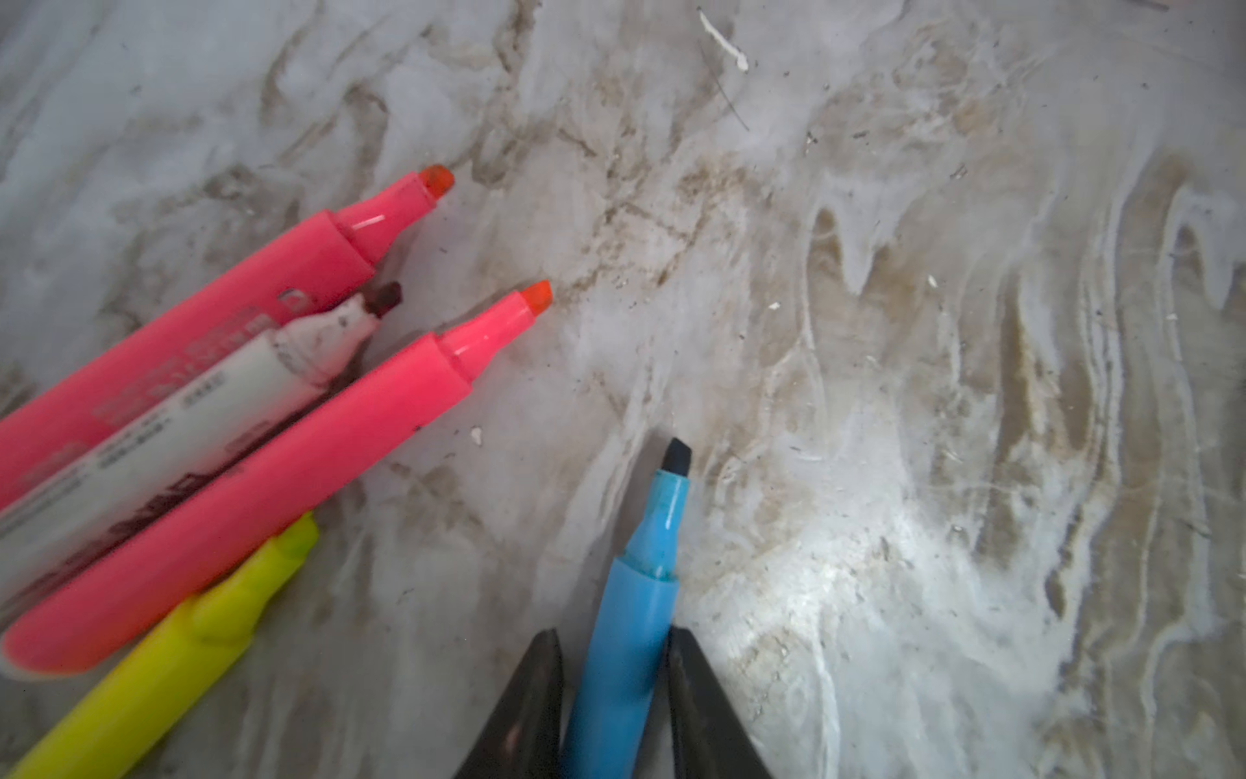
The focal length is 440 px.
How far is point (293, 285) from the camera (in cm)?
9.1
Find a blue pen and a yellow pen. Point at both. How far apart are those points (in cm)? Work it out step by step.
Blue pen: at (642, 585), depth ≈ 8.9 cm
Yellow pen: at (136, 704), depth ≈ 8.3 cm
Offset in the image plane ≈ 9.8 cm
Depth offset = 8.9 - 8.3 = 0.6 cm
Total distance = √(offset in the image plane² + depth offset²) = √(9.8² + 0.6²) = 9.8 cm
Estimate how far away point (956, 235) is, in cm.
11.0
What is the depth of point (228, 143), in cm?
10.4
